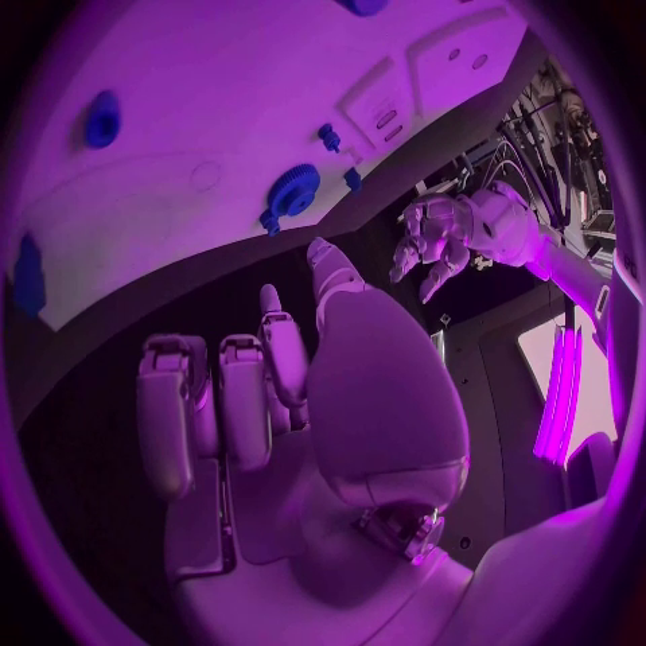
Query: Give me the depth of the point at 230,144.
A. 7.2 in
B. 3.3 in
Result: B
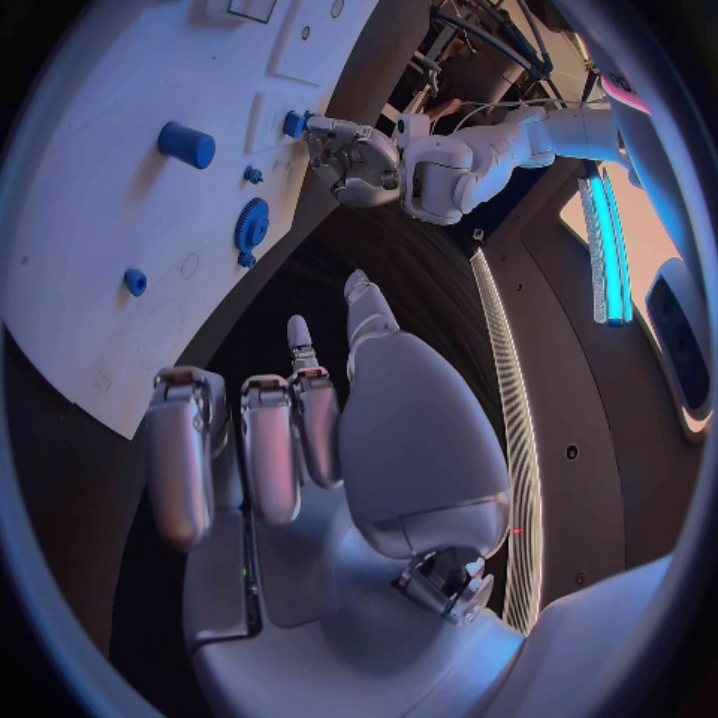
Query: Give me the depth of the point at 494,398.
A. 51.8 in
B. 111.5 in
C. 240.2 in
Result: A
